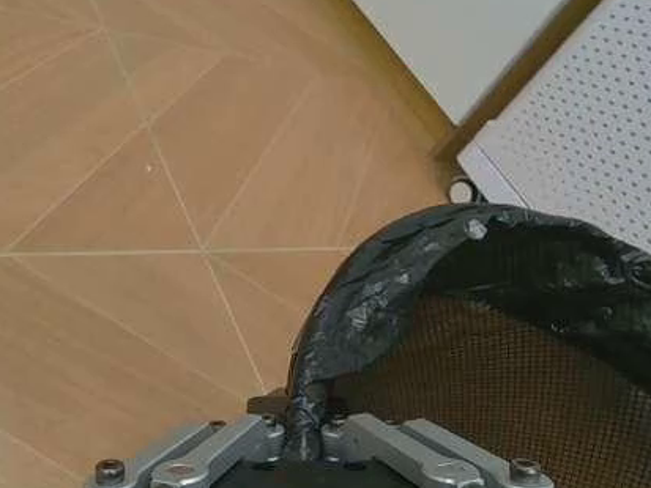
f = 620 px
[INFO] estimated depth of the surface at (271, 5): 1189 mm.
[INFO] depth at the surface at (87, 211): 600 mm.
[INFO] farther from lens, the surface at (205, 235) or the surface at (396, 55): The surface at (396, 55).
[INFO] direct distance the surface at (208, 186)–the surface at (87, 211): 166 mm.
